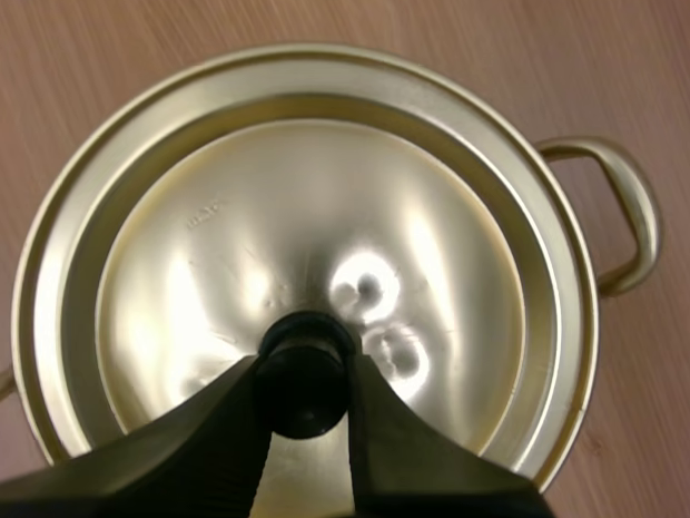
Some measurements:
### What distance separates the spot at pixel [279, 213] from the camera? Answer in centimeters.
It's about 13.7 centimeters away.

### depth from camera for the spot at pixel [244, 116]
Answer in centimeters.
About 13.2 centimeters.

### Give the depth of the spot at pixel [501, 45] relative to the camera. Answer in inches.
Close to 8.2 inches.

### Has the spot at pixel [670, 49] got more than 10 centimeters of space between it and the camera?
Yes.

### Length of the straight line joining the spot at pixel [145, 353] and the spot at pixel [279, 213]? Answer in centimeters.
6.2 centimeters

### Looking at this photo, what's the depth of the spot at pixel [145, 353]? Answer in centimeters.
About 13.9 centimeters from the camera.

